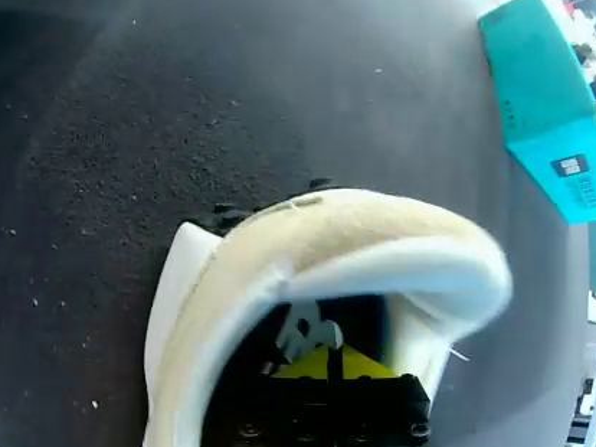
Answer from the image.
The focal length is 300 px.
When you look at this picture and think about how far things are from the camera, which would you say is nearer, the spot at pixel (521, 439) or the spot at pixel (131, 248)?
The spot at pixel (131, 248)
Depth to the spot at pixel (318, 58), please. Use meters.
Approximately 0.193 metres
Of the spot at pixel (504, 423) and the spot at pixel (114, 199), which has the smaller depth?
The spot at pixel (114, 199)
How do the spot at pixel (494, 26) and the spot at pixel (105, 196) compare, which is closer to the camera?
The spot at pixel (105, 196)
